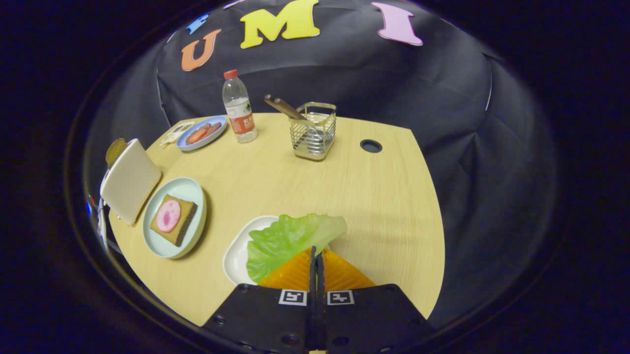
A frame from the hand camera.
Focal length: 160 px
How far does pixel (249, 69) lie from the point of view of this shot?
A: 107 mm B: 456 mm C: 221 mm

B: 456 mm

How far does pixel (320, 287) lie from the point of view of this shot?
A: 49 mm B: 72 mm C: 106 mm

B: 72 mm

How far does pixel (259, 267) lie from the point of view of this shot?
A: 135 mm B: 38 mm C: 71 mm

A: 135 mm

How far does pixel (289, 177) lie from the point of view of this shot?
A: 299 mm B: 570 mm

A: 299 mm

